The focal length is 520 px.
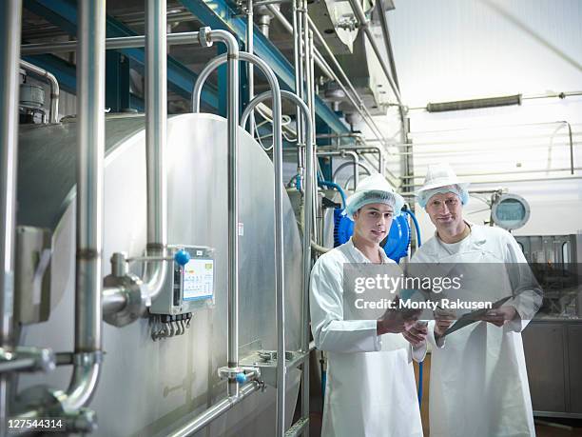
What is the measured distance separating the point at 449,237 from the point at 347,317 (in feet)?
1.72

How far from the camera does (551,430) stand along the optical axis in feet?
10.2

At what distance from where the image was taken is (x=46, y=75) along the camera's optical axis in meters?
1.57

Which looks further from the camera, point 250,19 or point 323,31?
point 323,31

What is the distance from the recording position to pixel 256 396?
1.38 m

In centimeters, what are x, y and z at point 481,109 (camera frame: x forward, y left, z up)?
(533, -194, 110)

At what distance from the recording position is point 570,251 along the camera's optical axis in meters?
3.60

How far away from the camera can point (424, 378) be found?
416 cm

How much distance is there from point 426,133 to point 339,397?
4.39 metres

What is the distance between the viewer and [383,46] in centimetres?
498

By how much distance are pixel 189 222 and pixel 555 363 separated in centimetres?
305

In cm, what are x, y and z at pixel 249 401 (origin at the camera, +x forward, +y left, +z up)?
(134, 11, -47)

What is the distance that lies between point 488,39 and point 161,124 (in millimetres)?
5068

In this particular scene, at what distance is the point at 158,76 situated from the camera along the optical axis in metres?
0.81

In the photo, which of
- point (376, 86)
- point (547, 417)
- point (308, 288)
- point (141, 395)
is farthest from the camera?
point (376, 86)

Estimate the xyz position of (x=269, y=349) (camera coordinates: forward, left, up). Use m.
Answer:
(1.48, 0.06, -0.37)

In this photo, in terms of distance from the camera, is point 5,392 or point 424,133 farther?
point 424,133

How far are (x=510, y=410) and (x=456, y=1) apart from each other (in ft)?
14.8

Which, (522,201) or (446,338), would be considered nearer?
(446,338)

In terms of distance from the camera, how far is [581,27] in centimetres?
493

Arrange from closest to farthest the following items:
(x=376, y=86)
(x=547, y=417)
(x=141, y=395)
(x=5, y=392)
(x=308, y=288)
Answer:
(x=5, y=392)
(x=141, y=395)
(x=308, y=288)
(x=547, y=417)
(x=376, y=86)

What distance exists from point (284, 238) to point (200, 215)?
0.61 m

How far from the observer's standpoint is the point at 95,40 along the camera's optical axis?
0.66 m
